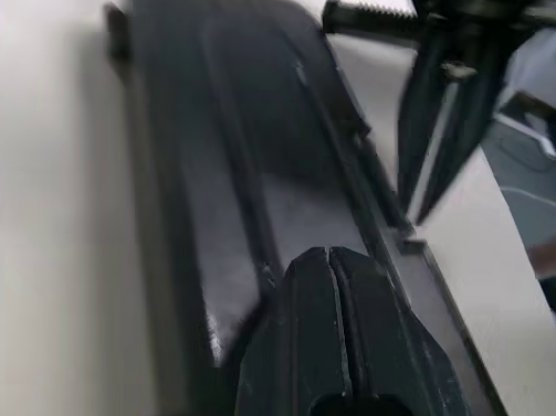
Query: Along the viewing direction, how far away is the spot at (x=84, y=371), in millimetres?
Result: 97
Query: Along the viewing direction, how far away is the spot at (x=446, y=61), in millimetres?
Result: 146
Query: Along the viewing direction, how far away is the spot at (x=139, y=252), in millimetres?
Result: 118
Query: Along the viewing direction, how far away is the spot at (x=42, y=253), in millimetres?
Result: 109
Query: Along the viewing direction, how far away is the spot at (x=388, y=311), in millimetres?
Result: 66
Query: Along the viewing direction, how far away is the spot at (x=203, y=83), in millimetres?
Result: 135
